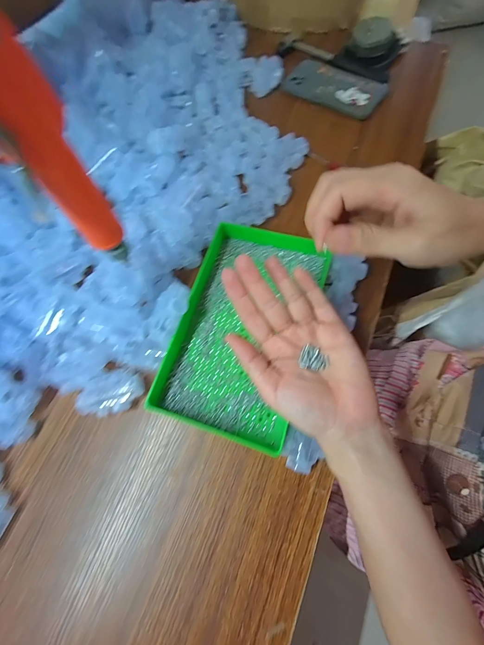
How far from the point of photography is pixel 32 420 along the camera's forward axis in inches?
12.71

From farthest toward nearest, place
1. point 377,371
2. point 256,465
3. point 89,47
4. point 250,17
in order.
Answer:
point 250,17, point 89,47, point 377,371, point 256,465

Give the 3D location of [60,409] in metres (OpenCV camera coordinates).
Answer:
(-0.222, 0.107, 0.333)

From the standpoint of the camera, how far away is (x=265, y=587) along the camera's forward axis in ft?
0.837

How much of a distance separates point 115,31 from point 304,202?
462 millimetres

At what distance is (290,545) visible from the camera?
10.42 inches

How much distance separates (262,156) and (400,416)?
0.418 metres

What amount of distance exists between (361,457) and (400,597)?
101 mm

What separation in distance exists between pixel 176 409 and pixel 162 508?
0.100m

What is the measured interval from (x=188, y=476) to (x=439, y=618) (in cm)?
22.6

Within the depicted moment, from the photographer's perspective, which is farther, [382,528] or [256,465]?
[256,465]

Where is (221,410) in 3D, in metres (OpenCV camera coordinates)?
(-0.022, 0.097, 0.301)

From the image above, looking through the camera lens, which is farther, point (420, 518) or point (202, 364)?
point (202, 364)

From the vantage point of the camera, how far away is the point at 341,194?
0.178 meters

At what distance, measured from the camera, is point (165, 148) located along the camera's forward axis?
14.85 inches

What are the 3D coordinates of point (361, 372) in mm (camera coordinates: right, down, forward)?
(91, 38, 207)

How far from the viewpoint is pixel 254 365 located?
0.715ft

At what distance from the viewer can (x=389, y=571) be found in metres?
0.197

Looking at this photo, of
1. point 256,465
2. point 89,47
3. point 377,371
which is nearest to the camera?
point 256,465

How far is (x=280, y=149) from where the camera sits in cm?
40.5

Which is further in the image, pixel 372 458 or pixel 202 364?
pixel 202 364

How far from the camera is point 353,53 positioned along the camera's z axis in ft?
1.496

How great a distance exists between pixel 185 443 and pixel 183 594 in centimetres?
12.9
